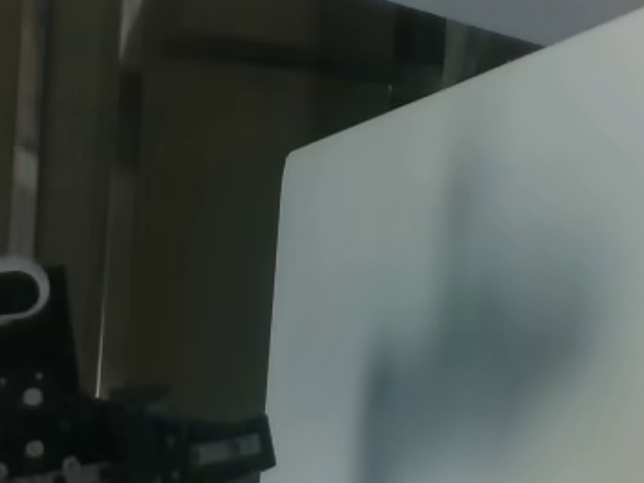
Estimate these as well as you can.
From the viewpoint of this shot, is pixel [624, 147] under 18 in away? Yes.
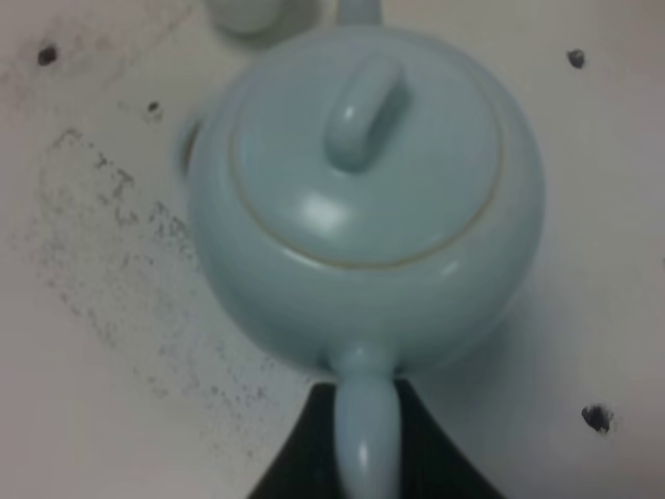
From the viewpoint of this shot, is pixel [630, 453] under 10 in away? Yes.
